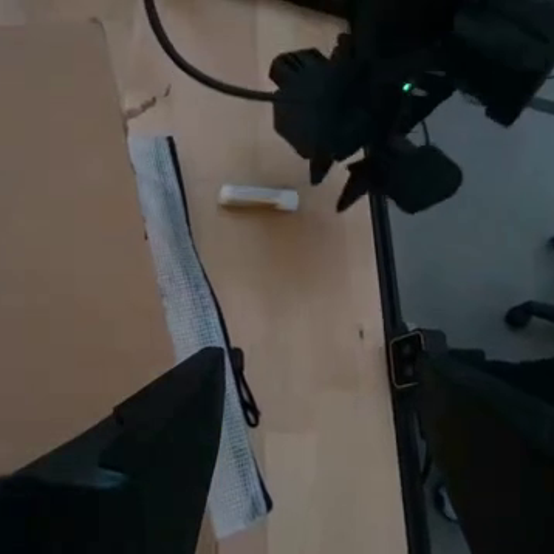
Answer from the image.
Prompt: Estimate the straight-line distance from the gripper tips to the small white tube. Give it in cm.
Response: Estimated at 36.9 cm.

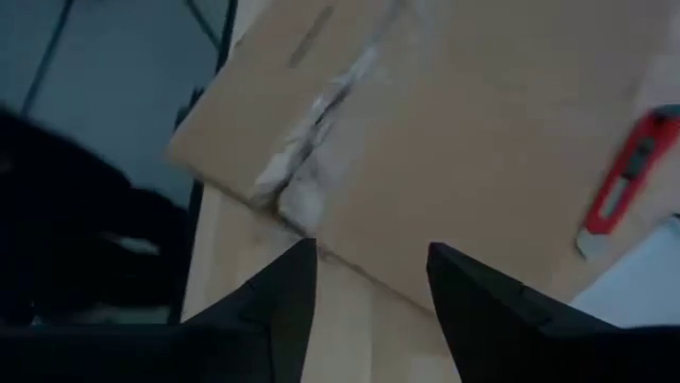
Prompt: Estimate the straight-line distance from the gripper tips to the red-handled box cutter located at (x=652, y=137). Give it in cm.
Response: Estimated at 39.4 cm.

